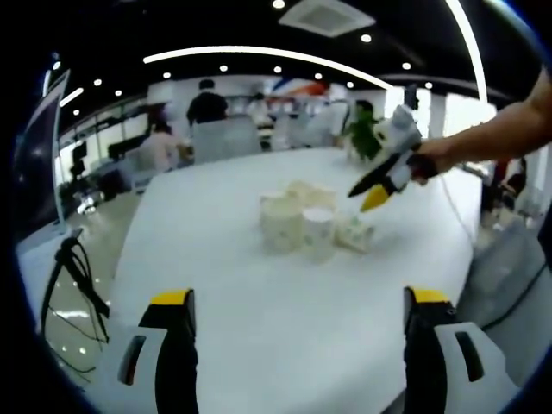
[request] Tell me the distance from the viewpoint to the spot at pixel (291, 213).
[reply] Relative to the camera, the spot at pixel (291, 213) sits at a depth of 30.2 centimetres.
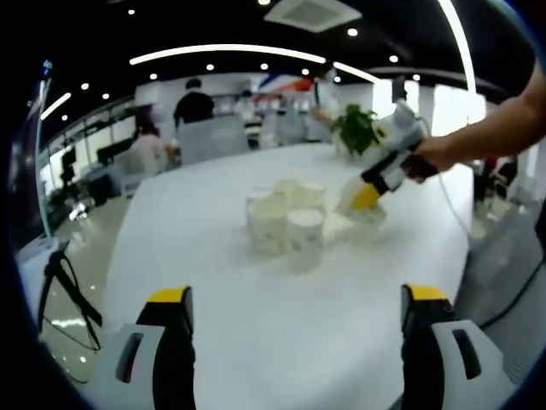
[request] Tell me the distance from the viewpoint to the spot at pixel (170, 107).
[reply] Relative to the camera, the spot at pixel (170, 107) sits at a depth of 365.9 centimetres.
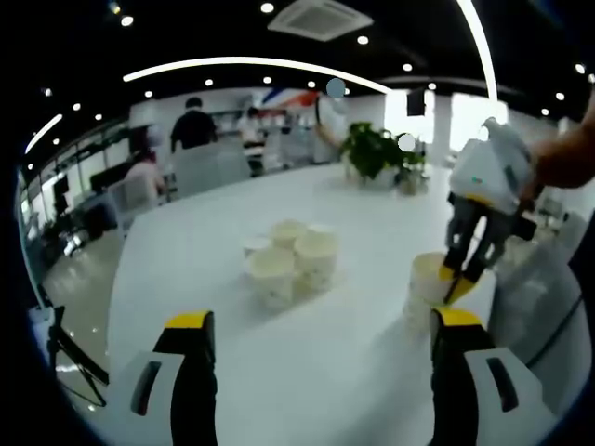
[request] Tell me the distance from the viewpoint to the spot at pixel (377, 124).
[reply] Relative to the camera, the spot at pixel (377, 124) sits at a depth of 513.0 centimetres.
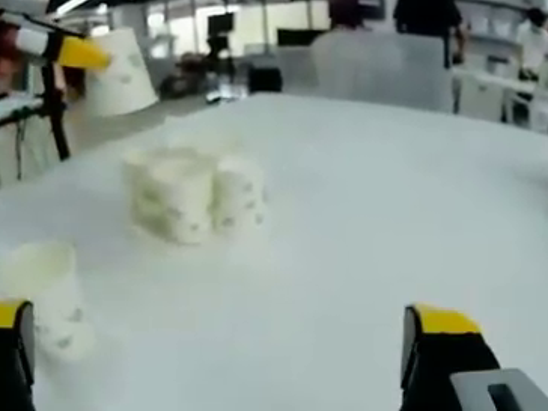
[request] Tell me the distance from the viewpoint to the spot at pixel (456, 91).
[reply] Relative to the camera, the spot at pixel (456, 91) sits at a depth of 223.2 centimetres.
